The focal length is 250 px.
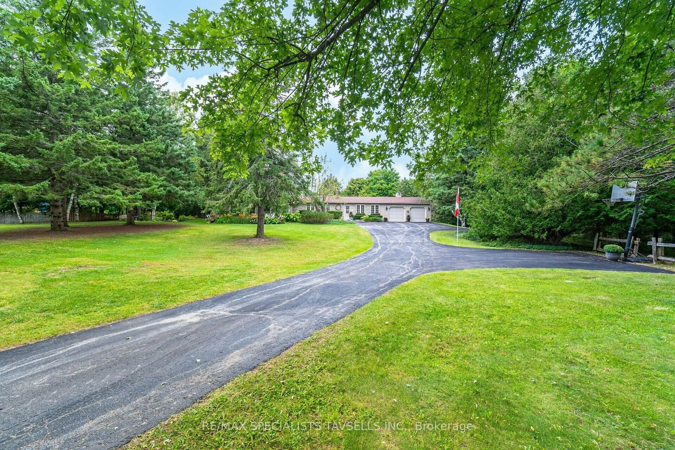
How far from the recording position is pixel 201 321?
4762 millimetres

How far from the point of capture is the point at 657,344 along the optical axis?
3.80 m

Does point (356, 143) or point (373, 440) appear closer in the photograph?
point (373, 440)

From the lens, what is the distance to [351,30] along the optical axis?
4242mm

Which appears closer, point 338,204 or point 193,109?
point 193,109

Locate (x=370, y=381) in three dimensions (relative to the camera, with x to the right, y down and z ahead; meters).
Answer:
(0.39, 1.88, 3.01)

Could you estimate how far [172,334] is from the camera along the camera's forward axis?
14.0 ft

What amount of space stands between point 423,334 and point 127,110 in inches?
941

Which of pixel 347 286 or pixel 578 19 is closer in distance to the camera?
pixel 578 19

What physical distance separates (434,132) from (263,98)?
330 centimetres

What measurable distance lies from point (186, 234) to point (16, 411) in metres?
16.9

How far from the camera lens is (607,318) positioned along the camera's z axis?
15.6 ft

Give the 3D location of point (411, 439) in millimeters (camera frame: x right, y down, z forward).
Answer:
(664, 1922, 2244)

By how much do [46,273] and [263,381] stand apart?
8.85m

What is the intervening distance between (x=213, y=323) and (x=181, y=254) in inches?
321

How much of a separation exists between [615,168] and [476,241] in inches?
460

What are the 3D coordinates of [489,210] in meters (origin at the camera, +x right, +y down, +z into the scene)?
(10.40, -1.03, 17.22)

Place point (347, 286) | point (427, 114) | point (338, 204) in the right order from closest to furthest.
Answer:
1. point (427, 114)
2. point (347, 286)
3. point (338, 204)

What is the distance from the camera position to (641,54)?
10.7 ft

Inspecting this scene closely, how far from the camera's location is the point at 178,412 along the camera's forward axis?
259 cm

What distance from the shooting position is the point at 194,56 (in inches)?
142

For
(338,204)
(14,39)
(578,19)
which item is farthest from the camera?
(338,204)

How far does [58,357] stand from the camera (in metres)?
3.53
